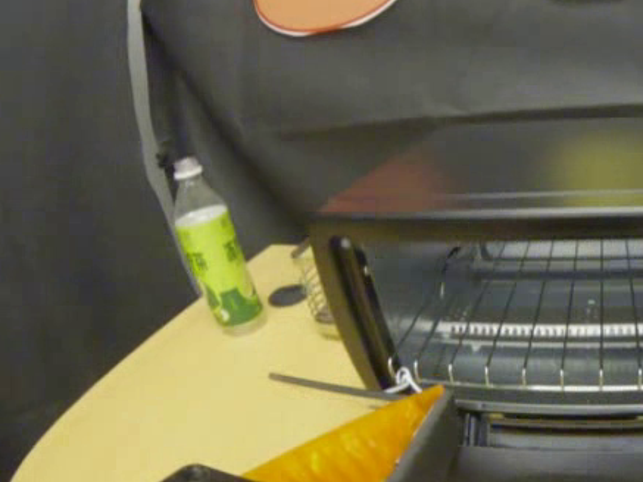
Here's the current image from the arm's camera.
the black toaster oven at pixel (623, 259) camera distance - 0.355 metres
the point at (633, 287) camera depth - 0.324 metres
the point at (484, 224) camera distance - 0.204 metres
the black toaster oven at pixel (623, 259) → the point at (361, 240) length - 0.261 metres
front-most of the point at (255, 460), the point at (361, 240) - The point at (361, 240)
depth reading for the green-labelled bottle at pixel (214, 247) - 0.498 metres
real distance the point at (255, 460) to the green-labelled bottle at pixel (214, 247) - 0.238 metres
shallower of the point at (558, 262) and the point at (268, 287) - The point at (558, 262)
